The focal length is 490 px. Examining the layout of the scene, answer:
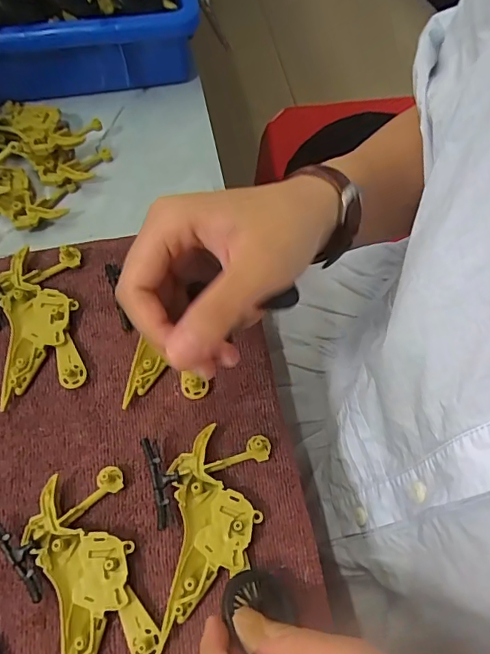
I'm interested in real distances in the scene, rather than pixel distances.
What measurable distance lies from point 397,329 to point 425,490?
87 millimetres

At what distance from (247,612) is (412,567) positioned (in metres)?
0.108

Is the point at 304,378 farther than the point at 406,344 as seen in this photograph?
Yes

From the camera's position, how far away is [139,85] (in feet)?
1.346

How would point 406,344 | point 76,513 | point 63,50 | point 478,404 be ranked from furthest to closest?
point 63,50, point 76,513, point 406,344, point 478,404

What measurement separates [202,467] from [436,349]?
139 mm

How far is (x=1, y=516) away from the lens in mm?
266

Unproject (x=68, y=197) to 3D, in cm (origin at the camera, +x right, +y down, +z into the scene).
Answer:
(-12.8, -9.4, 36.6)

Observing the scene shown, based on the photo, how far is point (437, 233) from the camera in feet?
0.730

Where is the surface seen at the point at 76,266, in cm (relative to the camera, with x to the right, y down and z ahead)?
(-11.1, -3.9, 33.0)

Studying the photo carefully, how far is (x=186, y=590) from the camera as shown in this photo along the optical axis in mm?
243

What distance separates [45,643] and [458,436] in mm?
224

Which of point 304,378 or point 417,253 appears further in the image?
point 304,378

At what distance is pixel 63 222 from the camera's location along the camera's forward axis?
358 mm

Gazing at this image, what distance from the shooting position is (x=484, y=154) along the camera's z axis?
0.660 feet

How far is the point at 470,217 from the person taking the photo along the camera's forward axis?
0.203m

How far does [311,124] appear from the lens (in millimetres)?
857

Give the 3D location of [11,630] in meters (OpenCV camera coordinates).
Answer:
(-0.116, 0.151, 0.243)

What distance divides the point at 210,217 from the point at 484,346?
0.129 m

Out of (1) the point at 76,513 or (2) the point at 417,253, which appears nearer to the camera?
(2) the point at 417,253

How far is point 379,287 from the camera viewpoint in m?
0.401

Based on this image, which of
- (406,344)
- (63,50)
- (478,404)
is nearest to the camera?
(478,404)

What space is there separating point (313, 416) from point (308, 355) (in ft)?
0.172
